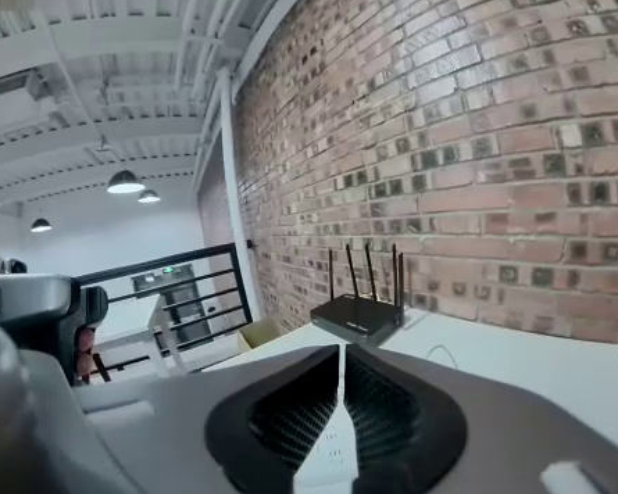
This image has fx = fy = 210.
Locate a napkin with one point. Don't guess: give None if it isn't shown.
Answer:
None
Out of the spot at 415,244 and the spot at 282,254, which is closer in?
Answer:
the spot at 415,244
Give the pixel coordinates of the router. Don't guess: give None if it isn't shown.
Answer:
357,311
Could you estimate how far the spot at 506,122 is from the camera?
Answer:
28.6 centimeters
